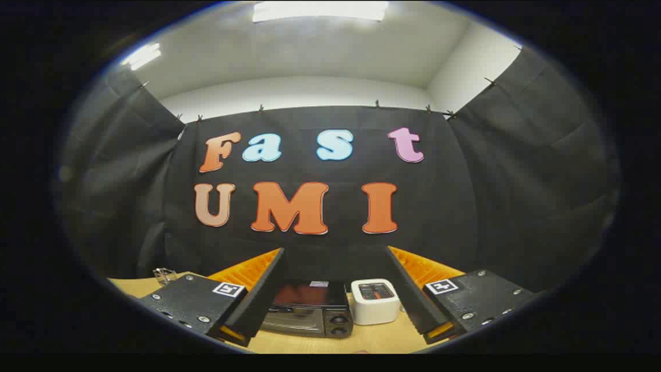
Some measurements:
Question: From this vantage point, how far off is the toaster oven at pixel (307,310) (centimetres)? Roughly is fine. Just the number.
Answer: 36

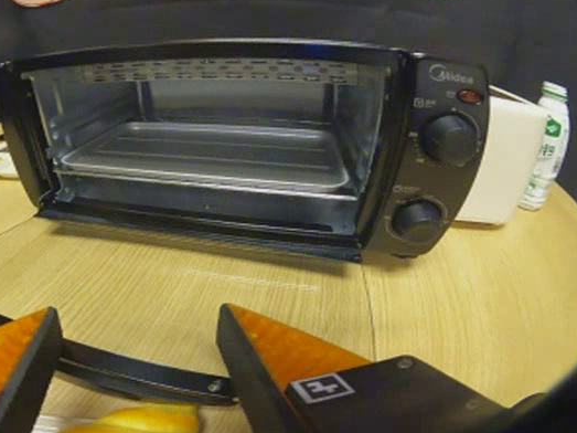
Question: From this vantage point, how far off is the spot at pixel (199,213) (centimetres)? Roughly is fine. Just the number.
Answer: 29

